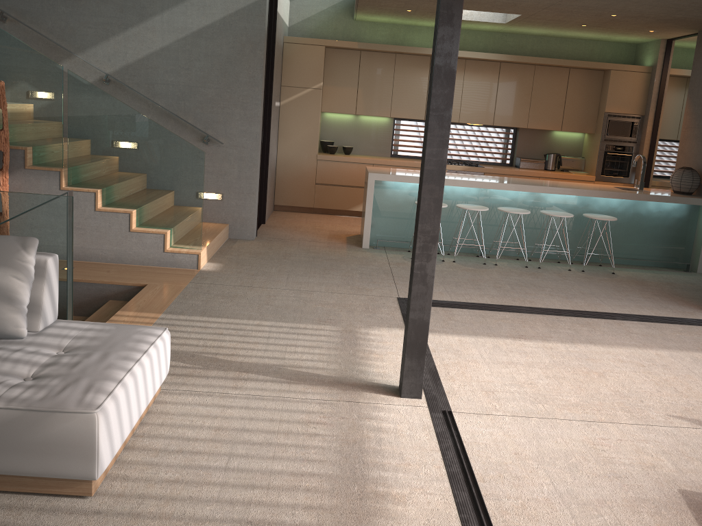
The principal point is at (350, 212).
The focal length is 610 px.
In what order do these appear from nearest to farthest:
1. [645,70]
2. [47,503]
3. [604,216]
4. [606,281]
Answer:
1. [47,503]
2. [606,281]
3. [604,216]
4. [645,70]

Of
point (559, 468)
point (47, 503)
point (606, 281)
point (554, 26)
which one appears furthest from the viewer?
point (554, 26)

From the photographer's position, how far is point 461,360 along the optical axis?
415 centimetres

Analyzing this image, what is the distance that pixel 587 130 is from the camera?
9.24 metres

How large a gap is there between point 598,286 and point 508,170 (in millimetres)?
3135

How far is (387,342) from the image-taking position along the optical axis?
4324mm

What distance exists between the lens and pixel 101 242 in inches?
224

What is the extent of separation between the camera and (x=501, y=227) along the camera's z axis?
22.9ft

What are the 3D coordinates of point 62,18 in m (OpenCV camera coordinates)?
(-3.19, -2.14, 6.69)

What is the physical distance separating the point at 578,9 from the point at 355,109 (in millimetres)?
3431

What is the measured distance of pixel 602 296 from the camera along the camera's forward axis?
19.5ft

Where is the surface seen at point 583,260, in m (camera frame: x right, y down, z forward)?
(2.84, 0.59, 7.41)

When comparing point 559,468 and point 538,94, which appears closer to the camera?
point 559,468

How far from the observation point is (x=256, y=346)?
405cm

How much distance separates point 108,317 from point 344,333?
1923mm

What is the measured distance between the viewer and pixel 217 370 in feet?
12.0

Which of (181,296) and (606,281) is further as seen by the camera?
(606,281)

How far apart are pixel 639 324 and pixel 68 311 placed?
4.49m

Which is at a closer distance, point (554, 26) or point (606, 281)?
point (606, 281)

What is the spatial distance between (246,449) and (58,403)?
0.90 metres

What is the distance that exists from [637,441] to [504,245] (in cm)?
421

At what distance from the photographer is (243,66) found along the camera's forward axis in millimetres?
6807

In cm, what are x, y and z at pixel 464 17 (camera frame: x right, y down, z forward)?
(157, -270, 841)
